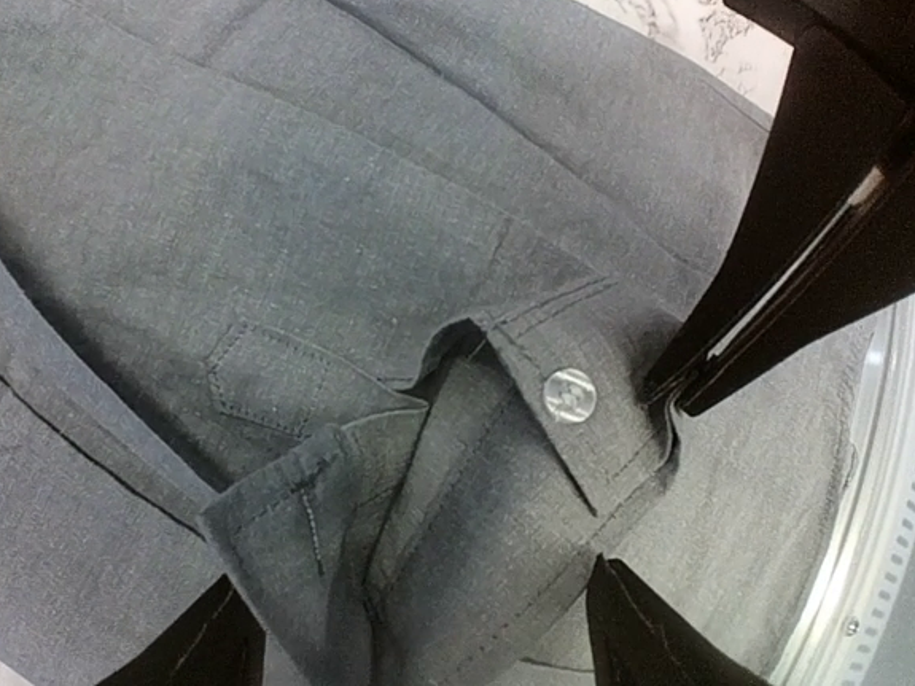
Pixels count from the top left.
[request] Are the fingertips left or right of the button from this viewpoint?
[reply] Left
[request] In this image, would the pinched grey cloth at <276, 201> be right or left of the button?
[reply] Left
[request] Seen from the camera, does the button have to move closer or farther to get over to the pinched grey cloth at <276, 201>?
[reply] Farther
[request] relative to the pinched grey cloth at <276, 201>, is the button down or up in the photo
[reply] Down
